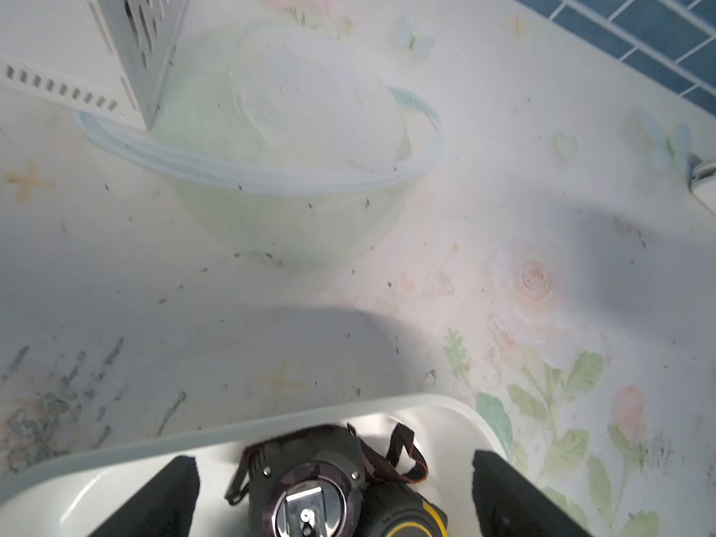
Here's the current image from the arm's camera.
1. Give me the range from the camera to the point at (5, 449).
About 0.129 metres.
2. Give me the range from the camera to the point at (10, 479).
About 0.127 metres.
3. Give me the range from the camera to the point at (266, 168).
About 0.214 metres.
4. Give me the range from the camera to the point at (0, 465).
About 0.127 metres.
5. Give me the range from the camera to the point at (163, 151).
About 0.190 metres.
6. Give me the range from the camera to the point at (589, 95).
About 0.394 metres.
